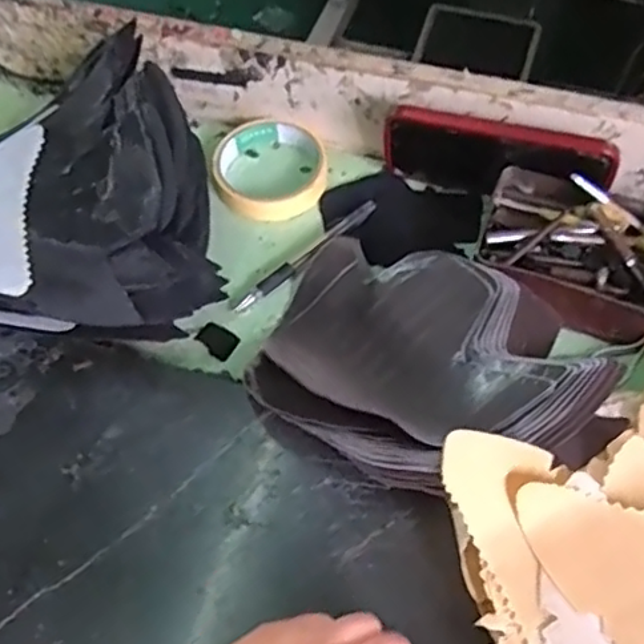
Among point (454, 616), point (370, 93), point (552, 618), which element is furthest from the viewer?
point (370, 93)

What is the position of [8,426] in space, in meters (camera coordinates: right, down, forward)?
(-0.196, 0.066, 0.466)

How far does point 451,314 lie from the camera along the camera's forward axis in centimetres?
46.3

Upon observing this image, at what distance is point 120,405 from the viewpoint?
1.533 ft

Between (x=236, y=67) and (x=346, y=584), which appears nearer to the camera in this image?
(x=346, y=584)

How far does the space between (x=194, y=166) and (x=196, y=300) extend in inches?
3.51

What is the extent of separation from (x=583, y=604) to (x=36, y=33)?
591 mm

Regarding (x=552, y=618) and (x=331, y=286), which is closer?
(x=552, y=618)

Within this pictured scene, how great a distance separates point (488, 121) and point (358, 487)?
266 mm

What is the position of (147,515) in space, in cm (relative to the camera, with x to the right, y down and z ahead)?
(-10.2, 11.3, 42.8)

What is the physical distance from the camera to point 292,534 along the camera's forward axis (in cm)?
41.9

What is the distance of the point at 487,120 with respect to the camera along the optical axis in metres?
0.51

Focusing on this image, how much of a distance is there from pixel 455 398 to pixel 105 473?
21.6cm

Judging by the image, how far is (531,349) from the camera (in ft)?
1.47

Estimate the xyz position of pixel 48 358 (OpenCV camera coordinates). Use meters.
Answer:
(-0.179, 0.025, 0.490)

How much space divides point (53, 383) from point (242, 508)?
0.506 ft

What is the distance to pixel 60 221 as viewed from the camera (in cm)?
49.2

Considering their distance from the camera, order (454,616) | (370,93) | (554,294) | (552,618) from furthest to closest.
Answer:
1. (370,93)
2. (554,294)
3. (454,616)
4. (552,618)

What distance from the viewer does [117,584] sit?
0.41 m

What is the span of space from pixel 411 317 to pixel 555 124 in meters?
0.17

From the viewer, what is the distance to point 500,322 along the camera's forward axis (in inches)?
17.82

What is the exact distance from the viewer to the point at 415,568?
41.0cm

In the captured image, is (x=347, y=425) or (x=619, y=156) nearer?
(x=347, y=425)
